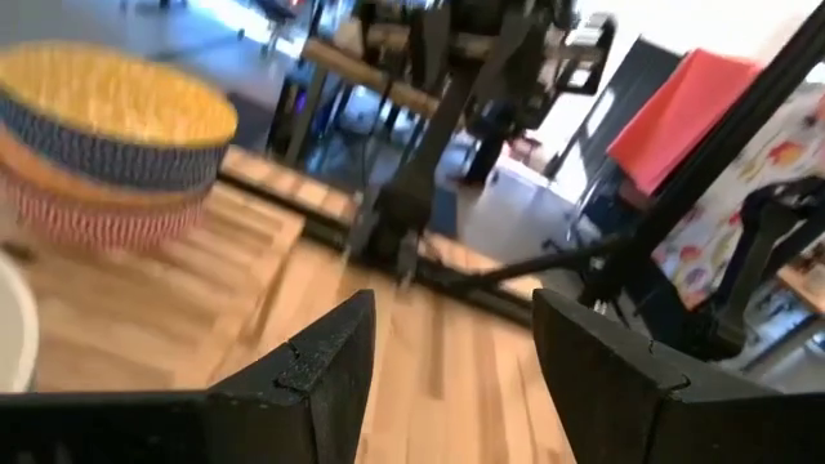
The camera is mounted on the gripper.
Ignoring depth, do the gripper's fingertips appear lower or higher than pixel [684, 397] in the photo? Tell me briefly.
The gripper's fingertips are higher in the photo.

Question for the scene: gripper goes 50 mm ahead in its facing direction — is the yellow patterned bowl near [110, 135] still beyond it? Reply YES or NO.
YES

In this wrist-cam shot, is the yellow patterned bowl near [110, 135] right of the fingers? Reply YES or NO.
NO

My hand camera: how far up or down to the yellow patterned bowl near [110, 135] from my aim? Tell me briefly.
Shift 32 mm up to line up.

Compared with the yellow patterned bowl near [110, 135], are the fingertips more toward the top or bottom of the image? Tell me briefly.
The fingertips are closer to the bottom edge than the yellow patterned bowl near [110, 135].

